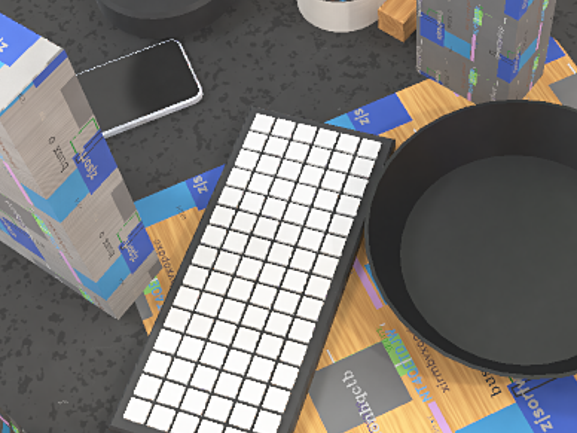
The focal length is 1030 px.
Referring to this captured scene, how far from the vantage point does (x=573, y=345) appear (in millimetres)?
760

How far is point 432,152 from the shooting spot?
0.833 m

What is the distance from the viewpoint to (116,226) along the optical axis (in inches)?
29.24

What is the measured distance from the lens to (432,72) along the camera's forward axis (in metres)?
0.891

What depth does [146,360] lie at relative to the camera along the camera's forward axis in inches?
30.69

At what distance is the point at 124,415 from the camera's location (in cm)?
75.6

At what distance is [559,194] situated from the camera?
82.6cm

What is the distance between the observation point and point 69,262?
0.760 metres

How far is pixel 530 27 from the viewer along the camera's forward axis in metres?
0.793
